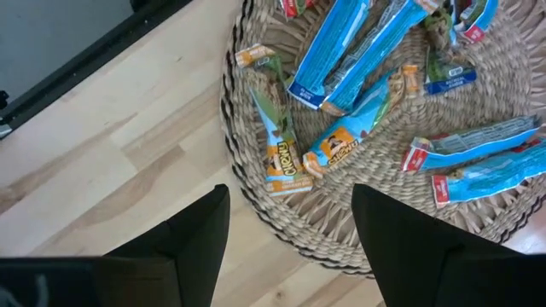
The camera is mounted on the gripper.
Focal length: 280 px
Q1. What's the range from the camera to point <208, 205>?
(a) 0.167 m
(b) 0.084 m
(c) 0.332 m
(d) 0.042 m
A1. b

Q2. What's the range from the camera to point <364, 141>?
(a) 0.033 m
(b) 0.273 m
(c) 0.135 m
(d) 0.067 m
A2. b

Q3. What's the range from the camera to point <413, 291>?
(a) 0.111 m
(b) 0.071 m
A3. b

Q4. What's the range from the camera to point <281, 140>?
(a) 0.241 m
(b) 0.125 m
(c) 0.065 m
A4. a

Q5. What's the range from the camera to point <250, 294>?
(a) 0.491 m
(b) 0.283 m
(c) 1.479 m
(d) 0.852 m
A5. b

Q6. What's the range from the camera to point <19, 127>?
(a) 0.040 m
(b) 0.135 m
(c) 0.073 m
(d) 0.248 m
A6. d

